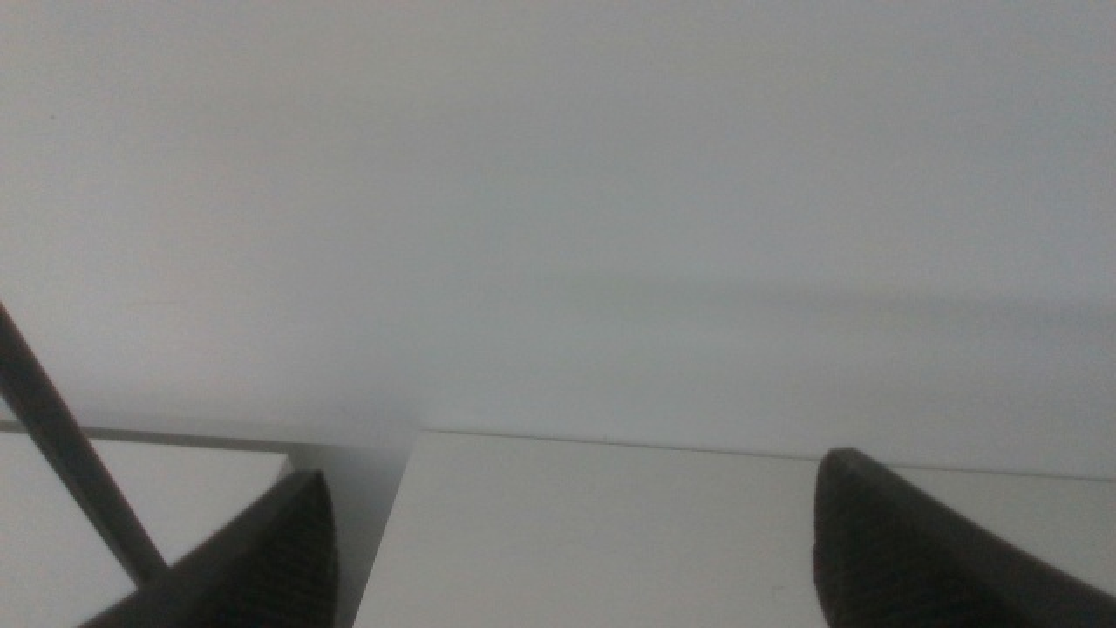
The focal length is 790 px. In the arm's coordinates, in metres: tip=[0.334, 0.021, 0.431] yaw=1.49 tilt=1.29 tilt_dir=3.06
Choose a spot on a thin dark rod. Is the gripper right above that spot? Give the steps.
Thin dark rod: pixel (70, 461)
Spot straight below the gripper: below the image
Gap right in the image ≈ -0.227 m
Gap up in the image ≈ 0.170 m
Image right, in the arm's axes = (cos(yaw), sin(yaw)) = (cos(1.49), sin(1.49)) = (0.081, 0.997)
Image up, in the arm's axes = (-sin(yaw), cos(yaw)) = (-0.997, 0.081)
Move = gap right × image right + gap up × image up = -0.227 × (0.081, 0.997) + 0.170 × (-0.997, 0.081) = (-0.188, -0.213) m
New position = tip + move = (0.334, 0.021) + (-0.188, -0.213) = (0.146, -0.192) m
Length of the move = √((-0.188)² + (-0.213)²) = 0.284 m
Lined up (within 0.02 m)? 0.284 ≥ 0.02, so no
